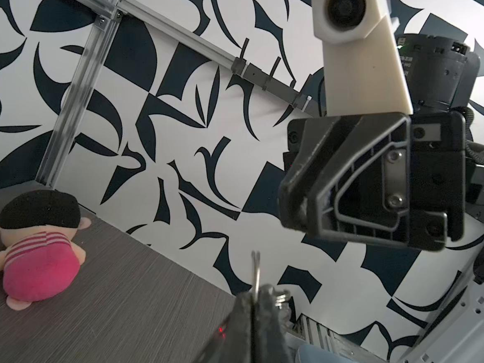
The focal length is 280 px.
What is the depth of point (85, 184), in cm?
71.9
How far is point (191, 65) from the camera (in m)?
0.661
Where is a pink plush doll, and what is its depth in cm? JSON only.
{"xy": [38, 223], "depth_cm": 44.8}
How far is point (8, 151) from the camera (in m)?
0.585
